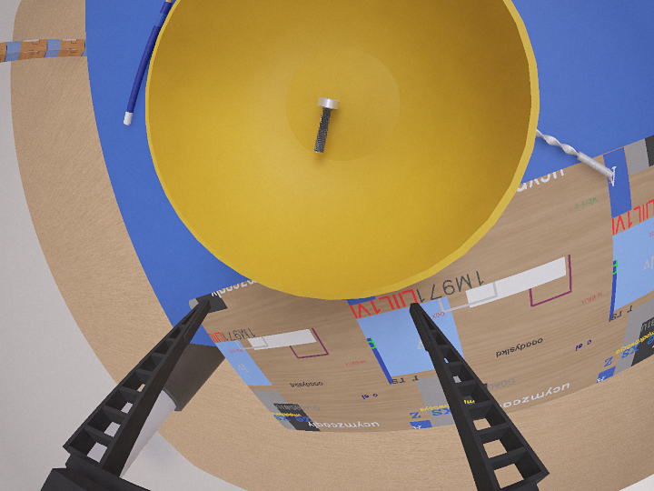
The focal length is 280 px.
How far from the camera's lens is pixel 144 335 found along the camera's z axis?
1743 mm

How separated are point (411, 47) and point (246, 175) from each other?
0.367ft

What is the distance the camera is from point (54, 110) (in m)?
1.22

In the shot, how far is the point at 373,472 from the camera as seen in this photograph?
1.56m

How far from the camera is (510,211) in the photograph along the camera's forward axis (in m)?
0.13

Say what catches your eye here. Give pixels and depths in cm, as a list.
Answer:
- pen (145,60): 15.7 cm
- bolt (324,122): 13.5 cm
- bowl (386,147): 13.8 cm

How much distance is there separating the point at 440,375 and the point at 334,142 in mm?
126

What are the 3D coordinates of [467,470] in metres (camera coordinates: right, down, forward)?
(0.966, 1.548, 1.277)

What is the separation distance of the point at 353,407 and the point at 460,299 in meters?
0.16

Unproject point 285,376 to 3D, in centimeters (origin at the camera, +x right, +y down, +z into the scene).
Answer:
(-4.1, 12.9, 24.9)

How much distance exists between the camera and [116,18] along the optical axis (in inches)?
5.96

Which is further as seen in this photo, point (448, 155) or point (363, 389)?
point (363, 389)

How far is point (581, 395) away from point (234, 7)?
5.715 ft

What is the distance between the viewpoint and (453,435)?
1146mm

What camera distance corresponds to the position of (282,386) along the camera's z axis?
258 millimetres

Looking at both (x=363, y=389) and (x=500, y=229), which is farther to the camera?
(x=363, y=389)

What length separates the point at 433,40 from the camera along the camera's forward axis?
9.5 cm

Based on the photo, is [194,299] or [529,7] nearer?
[529,7]
